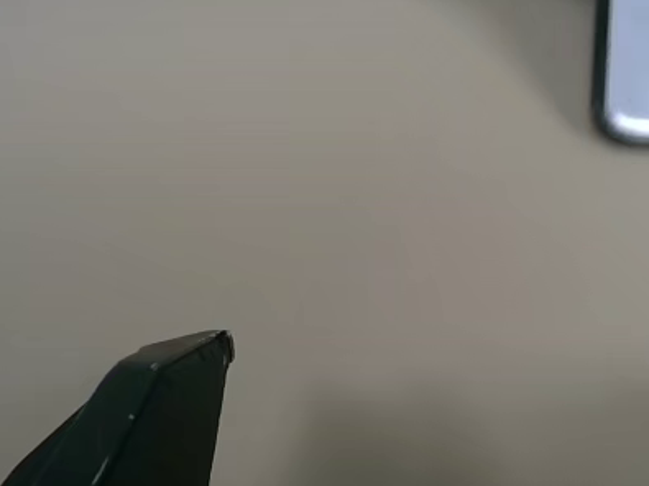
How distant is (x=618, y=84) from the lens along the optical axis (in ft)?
0.625

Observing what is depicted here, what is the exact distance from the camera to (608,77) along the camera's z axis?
19.2 centimetres

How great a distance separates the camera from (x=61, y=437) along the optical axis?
67mm

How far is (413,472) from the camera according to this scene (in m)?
0.108

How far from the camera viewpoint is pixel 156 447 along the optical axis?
0.071 metres

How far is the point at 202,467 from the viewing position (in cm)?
8.8

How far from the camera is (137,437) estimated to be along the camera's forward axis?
0.220ft

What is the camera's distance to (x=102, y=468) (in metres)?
0.062

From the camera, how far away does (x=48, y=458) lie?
2.54 inches
